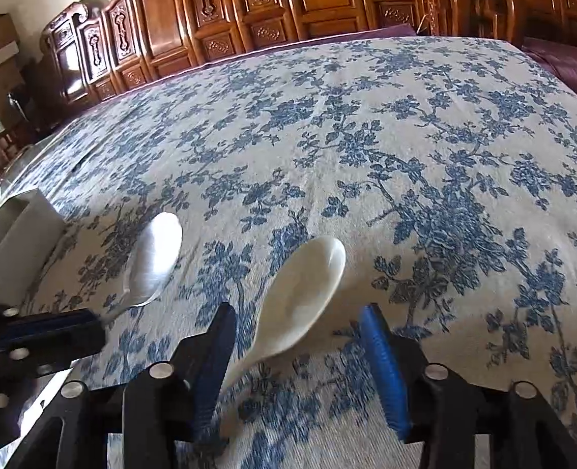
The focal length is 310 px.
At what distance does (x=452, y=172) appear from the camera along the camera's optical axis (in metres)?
0.187

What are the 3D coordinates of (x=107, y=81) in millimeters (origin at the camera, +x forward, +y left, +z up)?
(1272, 937, 780)

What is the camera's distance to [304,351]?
0.135 m

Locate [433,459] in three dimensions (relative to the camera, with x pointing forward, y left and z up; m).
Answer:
(0.046, -0.028, -0.045)

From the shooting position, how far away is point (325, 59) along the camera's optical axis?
413 mm

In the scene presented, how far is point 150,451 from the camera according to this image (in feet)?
0.165

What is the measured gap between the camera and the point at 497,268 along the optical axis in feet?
0.438

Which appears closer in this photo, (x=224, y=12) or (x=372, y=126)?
(x=372, y=126)

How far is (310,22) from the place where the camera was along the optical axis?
0.957 metres

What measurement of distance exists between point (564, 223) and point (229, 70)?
0.530 m

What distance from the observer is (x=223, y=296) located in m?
0.168

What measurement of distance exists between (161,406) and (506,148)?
25.8cm

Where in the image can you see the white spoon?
(300, 293)

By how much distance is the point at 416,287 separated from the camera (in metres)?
0.141

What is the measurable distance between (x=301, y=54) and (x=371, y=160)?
351 millimetres

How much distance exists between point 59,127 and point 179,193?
1679mm

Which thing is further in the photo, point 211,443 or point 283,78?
point 283,78
